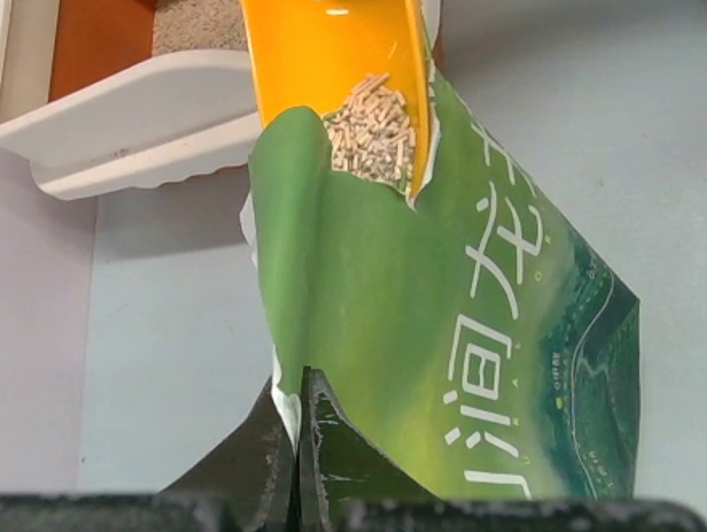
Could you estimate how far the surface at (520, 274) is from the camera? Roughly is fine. 9 in
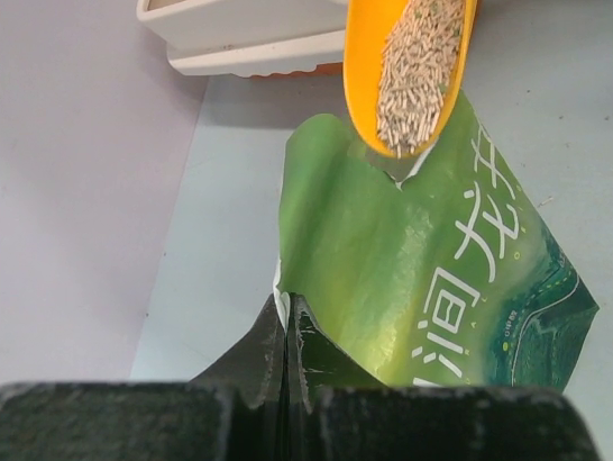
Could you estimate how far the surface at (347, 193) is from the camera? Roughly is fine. 7 in
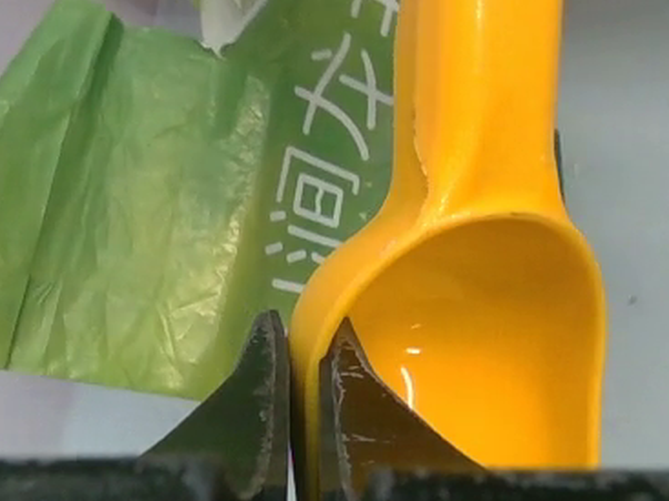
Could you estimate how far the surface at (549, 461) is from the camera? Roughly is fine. 6 in
